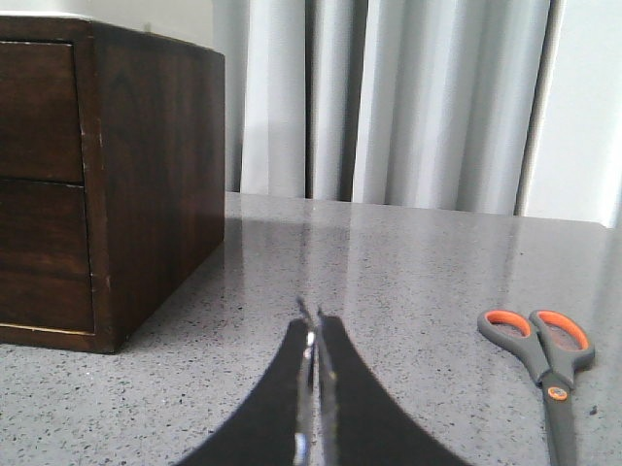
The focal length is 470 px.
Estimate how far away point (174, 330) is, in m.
0.35
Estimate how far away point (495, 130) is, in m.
0.72
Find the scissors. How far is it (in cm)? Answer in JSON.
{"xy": [546, 358], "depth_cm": 33.4}
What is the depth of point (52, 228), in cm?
29.2
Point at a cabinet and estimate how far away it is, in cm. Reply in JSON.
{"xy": [156, 175], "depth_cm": 35.2}
